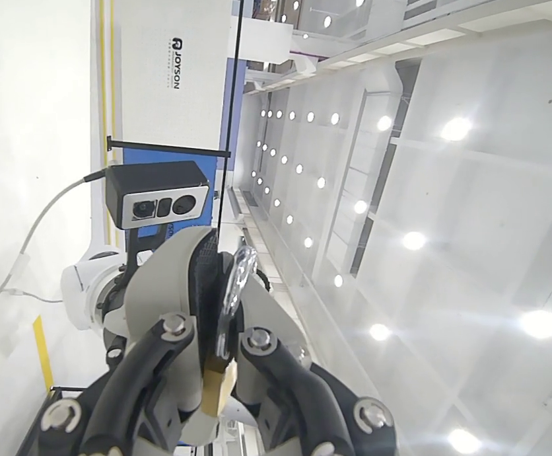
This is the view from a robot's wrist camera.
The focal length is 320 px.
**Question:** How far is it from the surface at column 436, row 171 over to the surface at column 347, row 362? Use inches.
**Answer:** 122.5 in

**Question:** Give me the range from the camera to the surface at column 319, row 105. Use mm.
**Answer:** 6491 mm

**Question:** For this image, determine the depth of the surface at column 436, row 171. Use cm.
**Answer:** 426.2 cm

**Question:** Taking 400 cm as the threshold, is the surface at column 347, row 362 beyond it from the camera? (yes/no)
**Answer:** Yes

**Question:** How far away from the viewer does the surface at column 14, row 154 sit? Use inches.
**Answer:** 13.0 in

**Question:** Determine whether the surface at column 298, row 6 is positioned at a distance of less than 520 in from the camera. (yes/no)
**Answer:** Yes

